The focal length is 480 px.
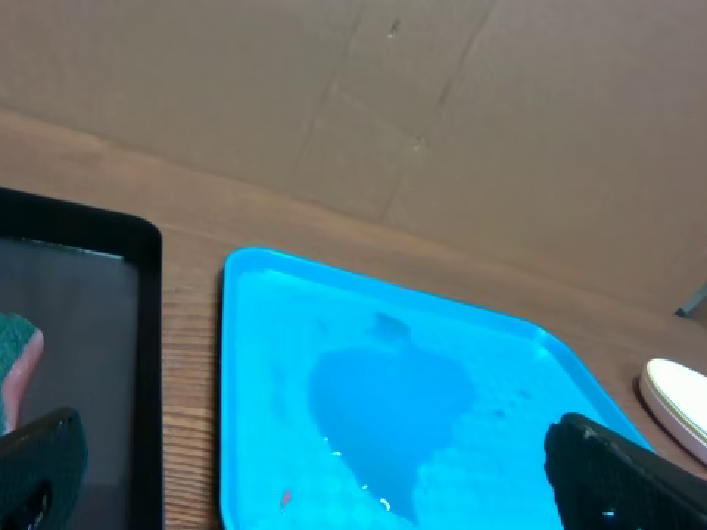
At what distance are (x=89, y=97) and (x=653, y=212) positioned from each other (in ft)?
2.735

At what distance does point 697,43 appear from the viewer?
65.6cm

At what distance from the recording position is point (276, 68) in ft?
1.803

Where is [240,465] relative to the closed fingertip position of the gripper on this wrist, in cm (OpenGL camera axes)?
(-5.7, -8.2, -17.5)

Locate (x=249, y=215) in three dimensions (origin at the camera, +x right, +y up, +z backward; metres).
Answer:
(-0.119, 0.056, -0.539)

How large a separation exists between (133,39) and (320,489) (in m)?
0.486

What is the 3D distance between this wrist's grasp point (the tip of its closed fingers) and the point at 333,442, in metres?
0.237

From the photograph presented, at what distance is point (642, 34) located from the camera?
0.632 meters

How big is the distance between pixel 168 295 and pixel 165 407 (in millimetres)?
109

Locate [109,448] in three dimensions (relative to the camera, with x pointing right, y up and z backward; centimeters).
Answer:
(-12.8, -9.7, -24.2)

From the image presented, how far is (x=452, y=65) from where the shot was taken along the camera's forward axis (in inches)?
23.49

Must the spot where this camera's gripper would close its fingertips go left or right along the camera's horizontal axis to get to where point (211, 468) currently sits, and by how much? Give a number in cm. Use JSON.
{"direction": "left", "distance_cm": 7.2}

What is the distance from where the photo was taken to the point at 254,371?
1.102ft

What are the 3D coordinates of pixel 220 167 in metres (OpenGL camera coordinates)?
(-0.169, 0.124, -0.595)

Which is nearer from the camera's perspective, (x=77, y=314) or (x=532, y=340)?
(x=77, y=314)

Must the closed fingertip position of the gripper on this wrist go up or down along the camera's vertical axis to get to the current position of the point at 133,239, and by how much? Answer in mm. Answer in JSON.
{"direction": "up", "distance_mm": 54}

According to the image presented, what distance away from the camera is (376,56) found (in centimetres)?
57.0

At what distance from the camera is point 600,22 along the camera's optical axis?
61.1 cm

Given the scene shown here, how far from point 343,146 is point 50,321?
0.422 metres

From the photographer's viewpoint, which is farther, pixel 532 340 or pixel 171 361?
pixel 532 340

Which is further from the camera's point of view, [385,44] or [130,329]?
[385,44]

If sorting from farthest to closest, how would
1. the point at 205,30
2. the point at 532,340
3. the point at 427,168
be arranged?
the point at 427,168 → the point at 532,340 → the point at 205,30

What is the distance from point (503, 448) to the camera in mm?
389

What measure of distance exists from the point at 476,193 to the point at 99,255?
0.518 metres

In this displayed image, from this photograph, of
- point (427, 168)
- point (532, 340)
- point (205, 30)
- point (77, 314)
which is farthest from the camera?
point (427, 168)

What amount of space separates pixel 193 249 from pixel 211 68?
232 millimetres

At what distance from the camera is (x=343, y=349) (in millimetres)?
403
